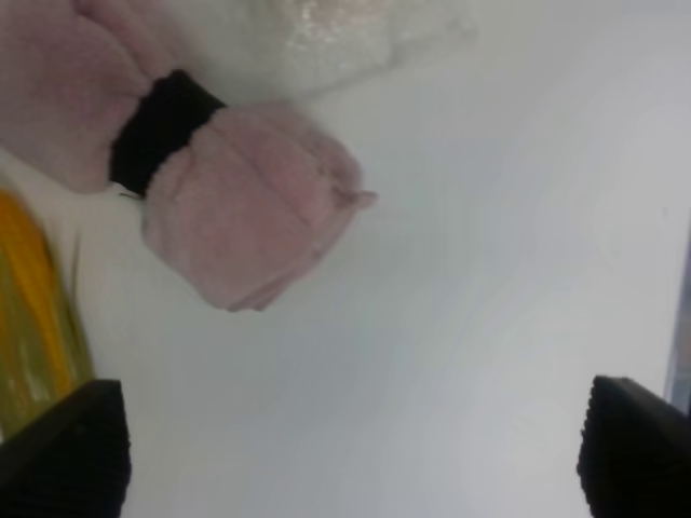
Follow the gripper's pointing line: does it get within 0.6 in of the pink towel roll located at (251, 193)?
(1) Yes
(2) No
2

